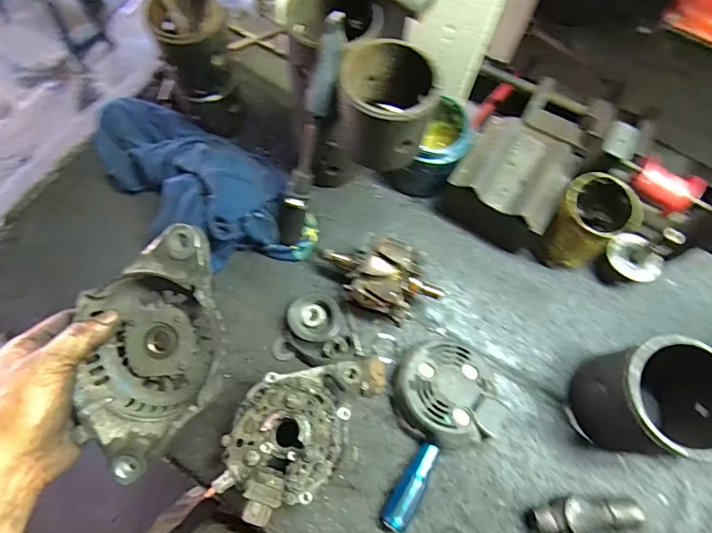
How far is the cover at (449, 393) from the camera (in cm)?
48.5
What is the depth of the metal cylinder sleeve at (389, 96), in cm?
40.8
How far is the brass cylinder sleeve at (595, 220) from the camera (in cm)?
52.6
